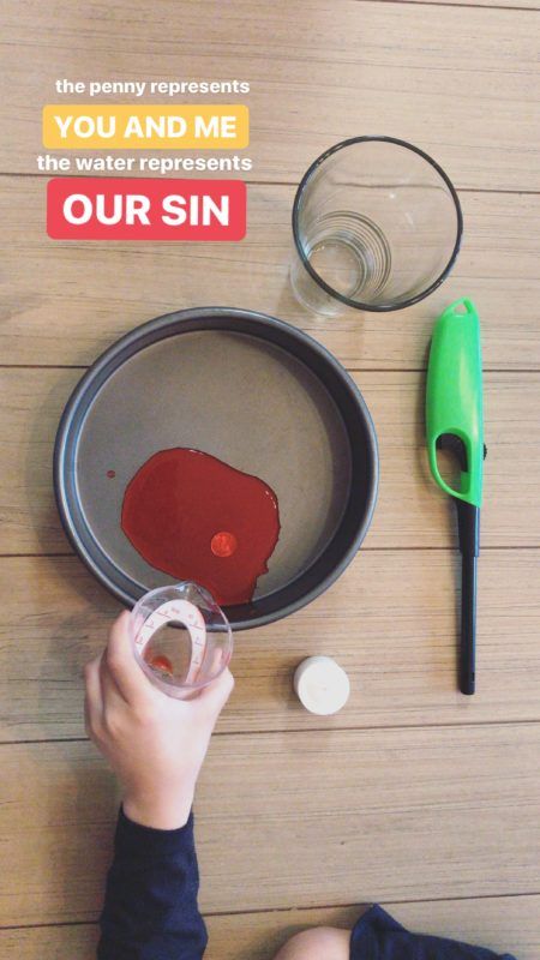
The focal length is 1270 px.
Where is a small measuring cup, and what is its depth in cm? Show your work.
Position in the image: (180, 639)
Edge pixels: (167, 587), (195, 693)
Apparent span = sqrt((195 - 167)^2 + (693 - 587)^2) = 110 px
Real span ≈ 7.0 cm
Distance = focal length * real span / apparent span = 1270 * 7.0 / 110 = 80.8 cm
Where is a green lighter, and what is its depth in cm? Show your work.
Position in the image: (462, 442)
Edge pixels: (451, 305), (469, 690)
Apparent span = sqrt((469 - 451)^2 + (690 - 305)^2) = 385 px
Real span ≈ 26.5 cm
Distance = focal length * real span / apparent span = 1270 * 26.5 / 385 = 87.4 cm
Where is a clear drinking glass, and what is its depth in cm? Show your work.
Position in the image: (373, 227)
Edge pixels: (315, 310), (425, 154)
Apparent span = sqrt((425 - 315)^2 + (310 - 154)^2) = 191 px
Real span ≈ 12.9 cm
Distance = focal length * real span / apparent span = 1270 * 12.9 / 191 = 85.8 cm
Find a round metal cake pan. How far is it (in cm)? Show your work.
Position in the image: (232, 423)
Edge pixels: (64, 413), (376, 478)
Apparent span = sqrt((376 - 64)^2 + (478 - 413)^2) = 319 px
Real span ≈ 21.4 cm
Distance = focal length * real span / apparent span = 1270 * 21.4 / 319 = 85.2 cm
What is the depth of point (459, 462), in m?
0.885
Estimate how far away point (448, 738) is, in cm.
89.6
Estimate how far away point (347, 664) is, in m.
0.884
